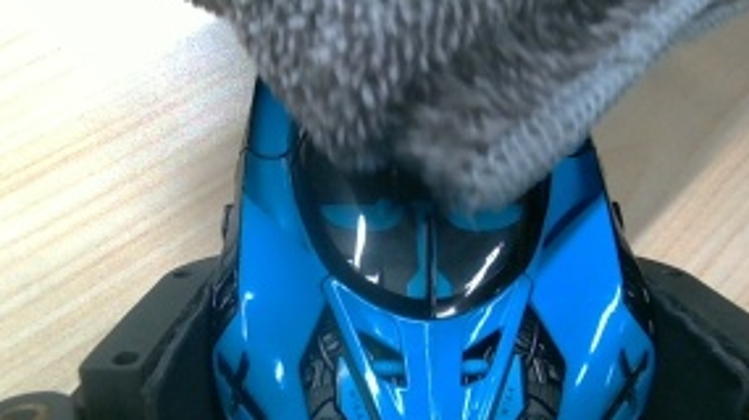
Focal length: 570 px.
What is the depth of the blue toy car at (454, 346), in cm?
7.7
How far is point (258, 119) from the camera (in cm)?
9.2
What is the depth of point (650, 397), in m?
0.081
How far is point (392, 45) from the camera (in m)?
0.070
